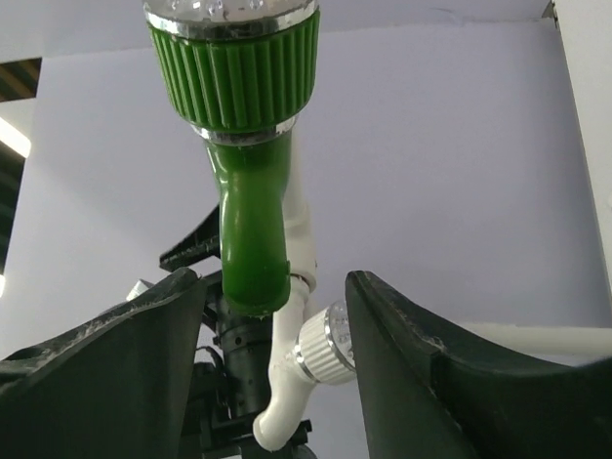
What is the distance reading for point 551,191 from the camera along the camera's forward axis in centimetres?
66.0

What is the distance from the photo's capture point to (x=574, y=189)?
2.155ft

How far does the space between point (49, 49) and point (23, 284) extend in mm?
468

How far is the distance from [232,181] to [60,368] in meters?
0.063

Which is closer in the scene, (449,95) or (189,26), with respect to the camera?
(189,26)

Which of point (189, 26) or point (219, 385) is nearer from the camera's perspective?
point (189, 26)

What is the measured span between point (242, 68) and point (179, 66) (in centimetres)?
1.4

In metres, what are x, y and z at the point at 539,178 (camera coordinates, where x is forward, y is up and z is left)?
(0.668, 0.079, -0.359)

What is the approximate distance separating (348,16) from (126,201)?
507 mm

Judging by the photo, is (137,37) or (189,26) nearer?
(189,26)

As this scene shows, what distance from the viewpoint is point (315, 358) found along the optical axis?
0.206 m

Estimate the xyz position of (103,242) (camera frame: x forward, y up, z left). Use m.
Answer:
(0.692, -0.022, 0.342)

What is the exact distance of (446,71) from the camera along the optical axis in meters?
0.737

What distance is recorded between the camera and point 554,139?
687mm

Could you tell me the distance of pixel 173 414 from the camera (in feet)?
0.353

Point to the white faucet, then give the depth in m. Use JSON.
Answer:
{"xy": [311, 348], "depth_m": 0.209}

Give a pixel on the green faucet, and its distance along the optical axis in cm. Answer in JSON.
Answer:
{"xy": [247, 191], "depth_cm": 11.1}

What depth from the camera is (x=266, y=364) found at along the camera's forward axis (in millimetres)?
320

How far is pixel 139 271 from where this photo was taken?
26.38 inches
